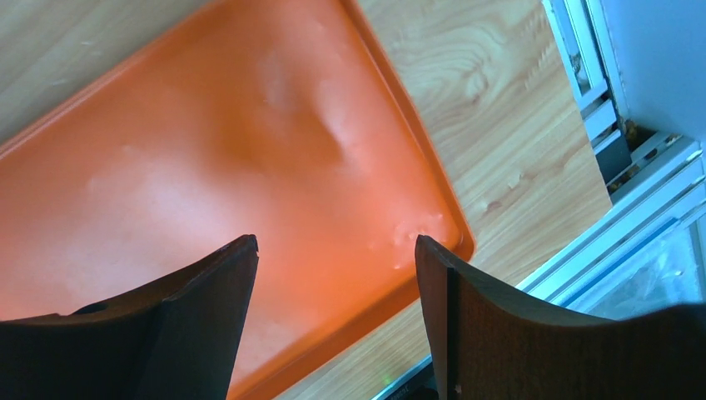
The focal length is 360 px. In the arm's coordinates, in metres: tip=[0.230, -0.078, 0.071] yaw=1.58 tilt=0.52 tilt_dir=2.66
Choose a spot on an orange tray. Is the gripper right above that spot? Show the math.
Orange tray: at (246, 132)
Spot straight below the gripper: (312, 192)
Error right in the image: about -0.032 m
Error up in the image: about 0.036 m
Image right, in the arm's axes = (cos(yaw), sin(yaw)) = (cos(1.58), sin(1.58)) = (-0.009, 1.000)
Image up, in the arm's axes = (-sin(yaw), cos(yaw)) = (-1.000, -0.009)
Move = error right * image right + error up * image up = -0.032 * (-0.009, 1.000) + 0.036 * (-1.000, -0.009) = (-0.036, -0.032) m
Target = tip + move = (0.230, -0.078) + (-0.036, -0.032) = (0.194, -0.110) m
Length of the move = sqrt((-0.036)^2 + (-0.032)^2) = 0.048 m
Lined up (within 0.02 m)? 0.048 >= 0.02, so no
